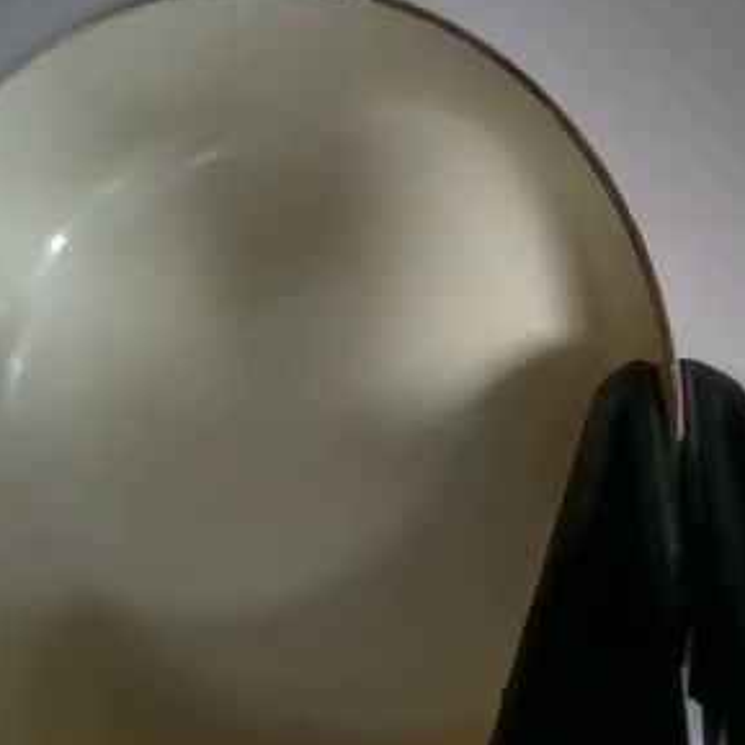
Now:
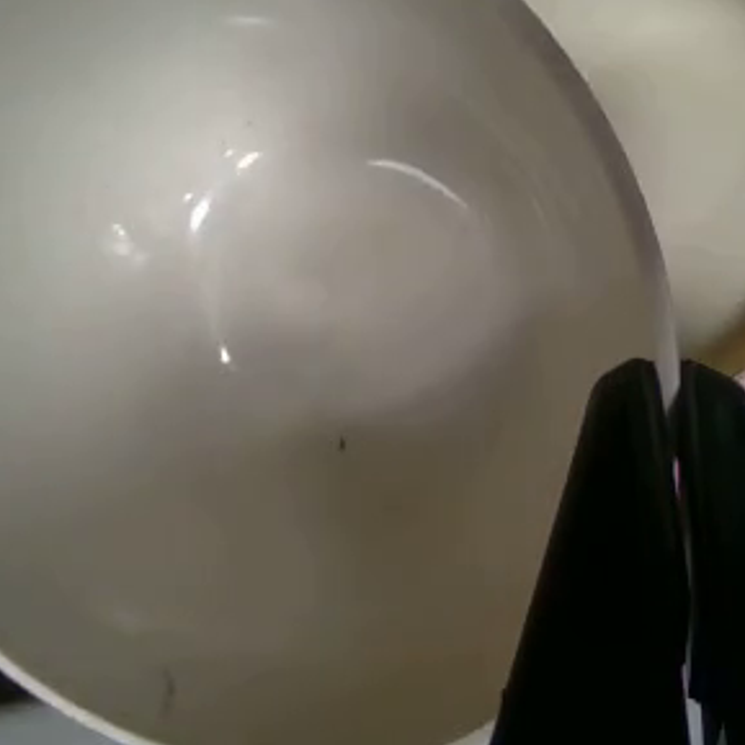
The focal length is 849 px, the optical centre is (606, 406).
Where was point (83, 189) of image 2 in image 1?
out of view
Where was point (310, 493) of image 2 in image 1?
out of view
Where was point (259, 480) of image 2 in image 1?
out of view
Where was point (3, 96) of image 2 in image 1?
out of view
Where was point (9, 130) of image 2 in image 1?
out of view
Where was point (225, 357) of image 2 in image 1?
out of view
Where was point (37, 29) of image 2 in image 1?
out of view
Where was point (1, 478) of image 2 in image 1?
out of view
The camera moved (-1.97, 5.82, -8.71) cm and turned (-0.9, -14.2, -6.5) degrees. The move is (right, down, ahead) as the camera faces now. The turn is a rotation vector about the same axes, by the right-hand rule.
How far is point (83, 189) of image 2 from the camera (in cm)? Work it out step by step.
Match in image 1: out of view, so can't triangulate
Depth by eye ≈ 16.4 cm
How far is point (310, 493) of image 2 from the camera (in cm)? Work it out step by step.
Match in image 1: out of view, so can't triangulate
Depth by eye ≈ 18.3 cm
